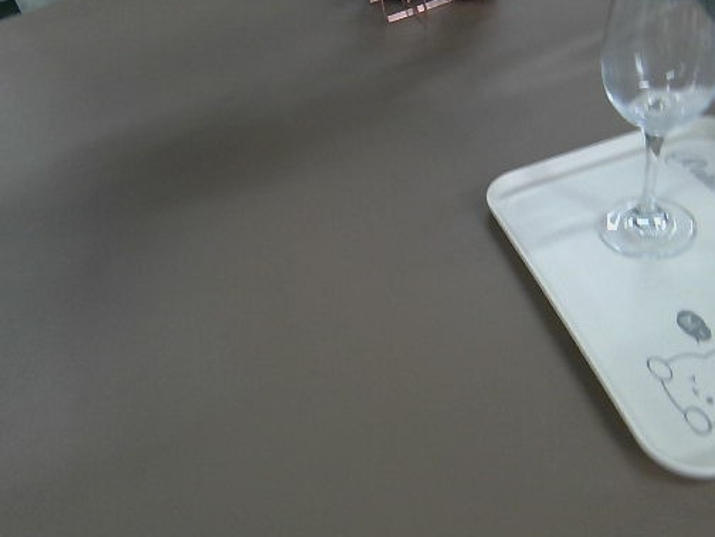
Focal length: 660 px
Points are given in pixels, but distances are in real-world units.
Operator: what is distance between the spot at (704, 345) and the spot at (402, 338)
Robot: Around 194 mm, point to point.
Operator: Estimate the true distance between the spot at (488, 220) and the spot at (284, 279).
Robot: I'd say 175 mm.
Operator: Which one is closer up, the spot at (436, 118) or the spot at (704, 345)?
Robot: That would be the spot at (704, 345).
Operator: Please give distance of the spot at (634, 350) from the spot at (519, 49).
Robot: Around 405 mm.
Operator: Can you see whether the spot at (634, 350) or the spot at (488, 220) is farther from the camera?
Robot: The farther one is the spot at (488, 220).
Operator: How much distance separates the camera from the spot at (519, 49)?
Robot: It's about 709 mm away.
